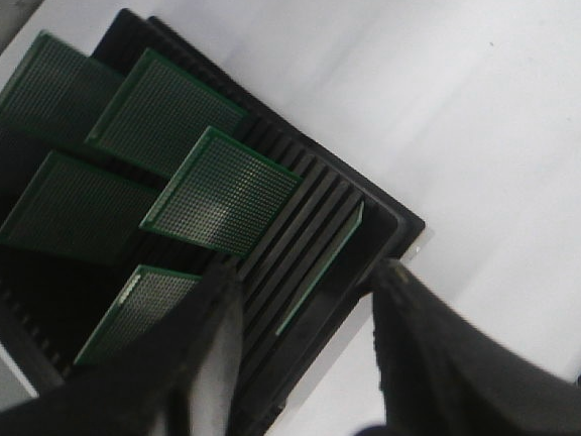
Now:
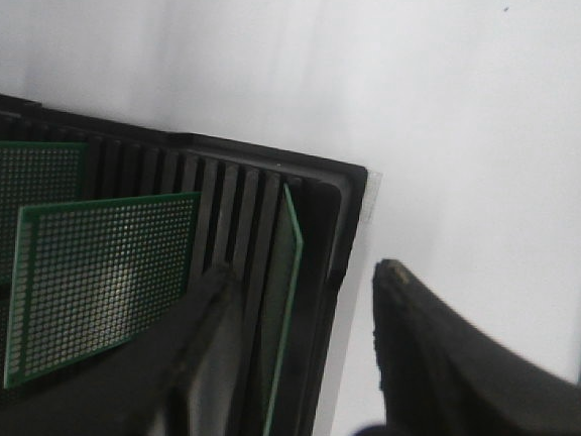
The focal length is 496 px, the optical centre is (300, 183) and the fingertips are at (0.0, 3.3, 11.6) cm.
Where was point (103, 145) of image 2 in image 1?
[258, 120]
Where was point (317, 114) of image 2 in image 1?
[409, 170]
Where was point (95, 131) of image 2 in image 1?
[257, 109]
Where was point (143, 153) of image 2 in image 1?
[280, 137]
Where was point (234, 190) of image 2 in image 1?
[327, 188]
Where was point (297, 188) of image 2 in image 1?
[369, 207]
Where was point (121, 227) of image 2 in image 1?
[249, 172]
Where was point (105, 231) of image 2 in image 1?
[239, 168]
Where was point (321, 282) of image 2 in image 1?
[352, 282]
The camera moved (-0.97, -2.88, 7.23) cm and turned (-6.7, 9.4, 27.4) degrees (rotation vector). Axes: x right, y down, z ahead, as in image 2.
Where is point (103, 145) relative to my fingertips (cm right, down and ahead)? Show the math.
Match in image 1: (258, 120)
Lens distortion: small
Without the rotation = (258, 120) rotated by (6.7, -9.4, -27.4) degrees = (136, 107)
Parallax in y = 107 - 145 = -38 px
Pixels from centre = 107 - 183 = -76 px
Depth = (focal length · move down - pixels from centre · move ahead) / parallax = (496 · (-2.88) - (-76) · 7.23) / (-38) = (-1428.48 - (-549.48)) / (-38) = -879 / (-38) = 23.1 cm
Right of the camera = (x - centre x) · depth / focal length = (103 - 300) · 23.1 / 496 = -9.2 cm
Down from the camera = (y - centre y) · depth / focal length = (145 - 183) · 23.1 / 496 = -1.8 cm
Offset = (right, down, depth) - fingertips = (-9.2, -1.8, 23.1) - (0.0, 3.3, 11.6) = (-9.2, -5.1, 11.5) cm
If I closed now, would that point be between the fingertips? no
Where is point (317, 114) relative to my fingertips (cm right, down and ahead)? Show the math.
Match in image 1: (409, 170)
Lens distortion: small
Without the rotation = (409, 170) rotated by (6.7, -9.4, -27.4) degrees = (298, 85)
Parallax in y = 85 - 114 = -29 px
Pixels from centre = 85 - 183 = -98 px
Depth = (focal length · move down - pixels from centre · move ahead) / parallax = (496 · (-2.88) - (-98) · 7.23) / (-29) = (-1428.48 - (-708.54)) / (-29) = -719.94 / (-29) = 24.8 cm
Right of the camera = (x - centre x) · depth / focal length = (317 - 300) · 24.8 / 496 = 0.9 cm
Down from the camera = (y - centre y) · depth / focal length = (114 - 183) · 24.8 / 496 = -3.5 cm
Offset = (right, down, depth) - fingertips = (0.9, -3.5, 24.8) - (0.0, 3.3, 11.6) = (0.9, -6.8, 13.2) cm
If I closed now, would that point be between the fingertips? no
